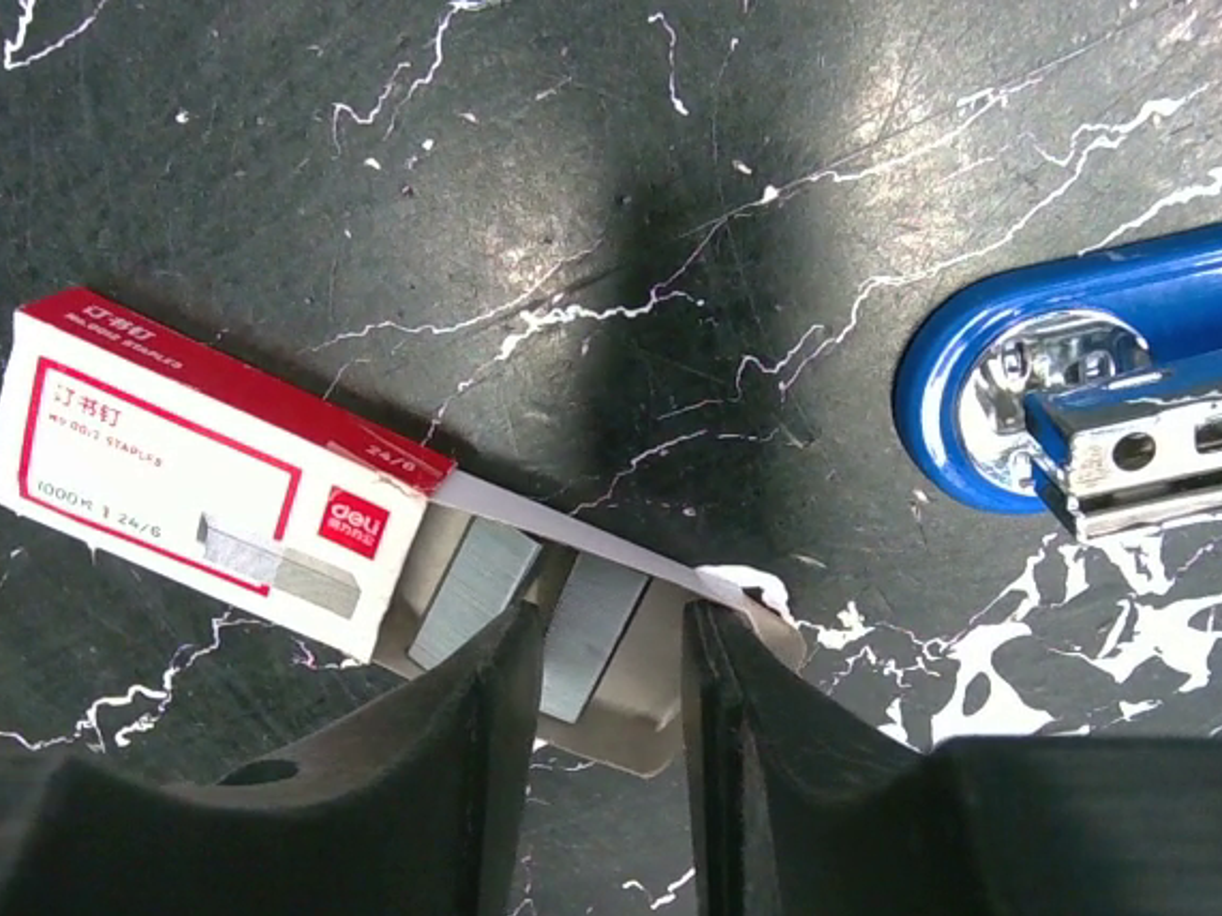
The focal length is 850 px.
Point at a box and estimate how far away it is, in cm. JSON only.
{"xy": [140, 439], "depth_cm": 13.2}
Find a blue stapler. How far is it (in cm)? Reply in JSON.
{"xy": [1143, 384], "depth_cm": 10.4}
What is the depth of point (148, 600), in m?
0.167
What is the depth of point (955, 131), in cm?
11.6
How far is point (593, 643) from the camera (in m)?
0.158
